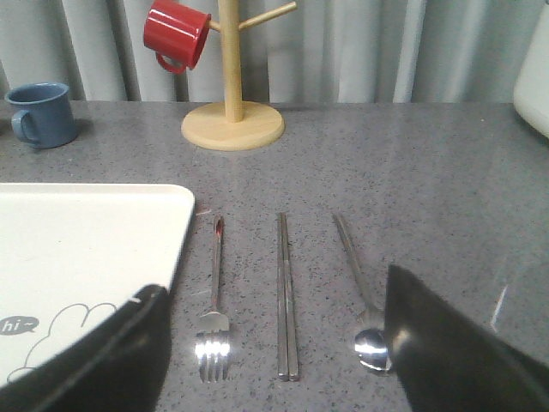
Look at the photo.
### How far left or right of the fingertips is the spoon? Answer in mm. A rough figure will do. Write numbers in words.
right sixty-eight millimetres

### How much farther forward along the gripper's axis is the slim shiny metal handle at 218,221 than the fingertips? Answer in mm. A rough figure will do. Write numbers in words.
two hundred ninety-seven millimetres

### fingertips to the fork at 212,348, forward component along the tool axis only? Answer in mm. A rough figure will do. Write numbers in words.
one hundred fifty-three millimetres

